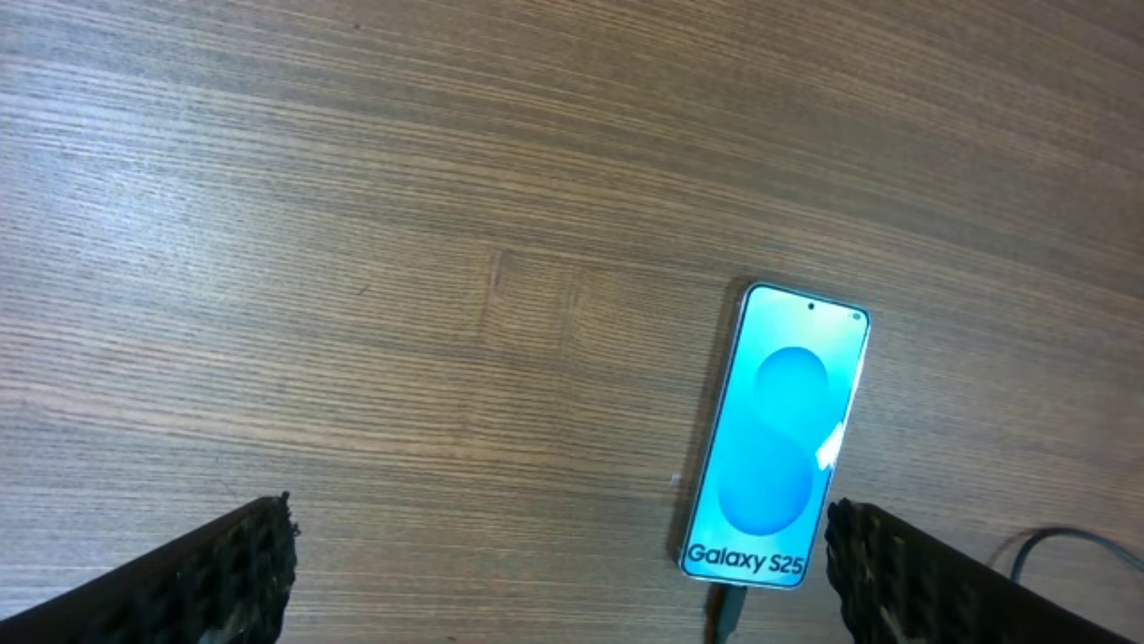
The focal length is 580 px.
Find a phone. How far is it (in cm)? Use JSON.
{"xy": [792, 372], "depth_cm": 28.1}
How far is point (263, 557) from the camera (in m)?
0.09
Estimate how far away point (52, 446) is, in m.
0.22
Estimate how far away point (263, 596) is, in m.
0.09
